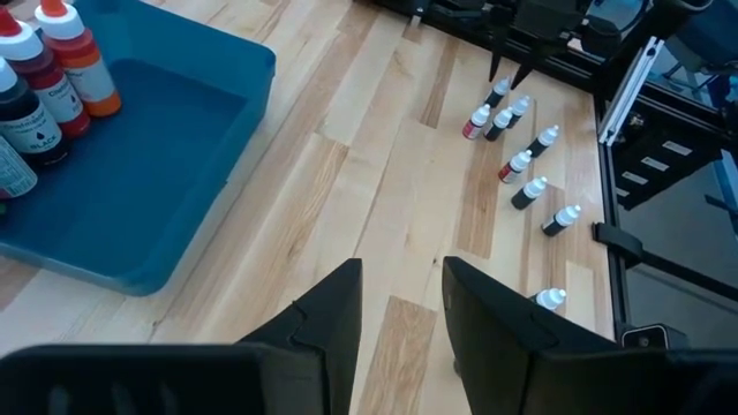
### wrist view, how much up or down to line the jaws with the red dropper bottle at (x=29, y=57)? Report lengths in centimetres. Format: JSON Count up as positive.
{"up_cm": 6.9}

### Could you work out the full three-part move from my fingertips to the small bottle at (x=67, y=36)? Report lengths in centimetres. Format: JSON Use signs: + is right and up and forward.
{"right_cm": -24.9, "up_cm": 8.5, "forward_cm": 22.1}

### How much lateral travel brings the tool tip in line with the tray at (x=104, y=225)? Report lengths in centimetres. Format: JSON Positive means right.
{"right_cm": -23.3}

